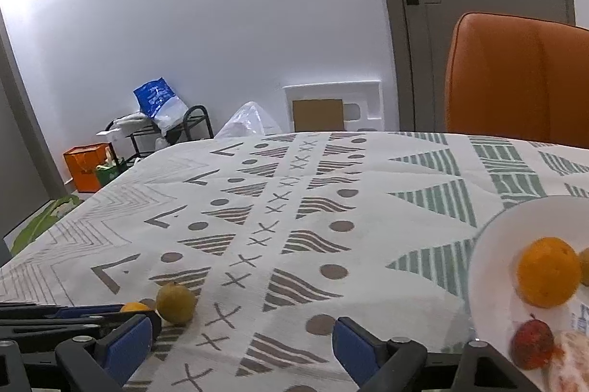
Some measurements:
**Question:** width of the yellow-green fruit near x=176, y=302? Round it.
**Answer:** 3 centimetres

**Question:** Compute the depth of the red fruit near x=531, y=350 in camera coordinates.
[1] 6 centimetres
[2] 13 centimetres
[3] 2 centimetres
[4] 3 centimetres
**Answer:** 2

